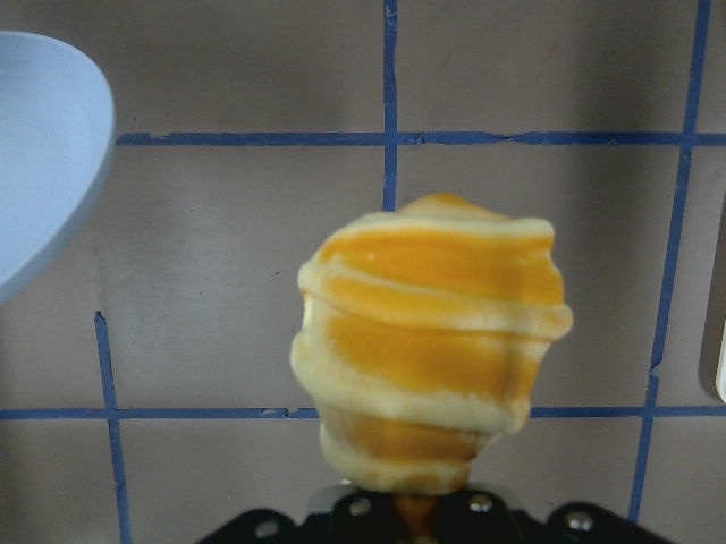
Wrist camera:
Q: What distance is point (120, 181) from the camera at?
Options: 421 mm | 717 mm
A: 421 mm
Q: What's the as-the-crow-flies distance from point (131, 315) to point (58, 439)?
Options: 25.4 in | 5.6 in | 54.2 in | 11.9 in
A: 5.6 in
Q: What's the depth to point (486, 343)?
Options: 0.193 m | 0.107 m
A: 0.107 m
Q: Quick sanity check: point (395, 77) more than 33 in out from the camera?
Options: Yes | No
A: No
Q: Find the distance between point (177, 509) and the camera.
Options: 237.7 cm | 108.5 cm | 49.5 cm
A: 49.5 cm
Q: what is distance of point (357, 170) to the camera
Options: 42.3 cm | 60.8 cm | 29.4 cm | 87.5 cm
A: 42.3 cm
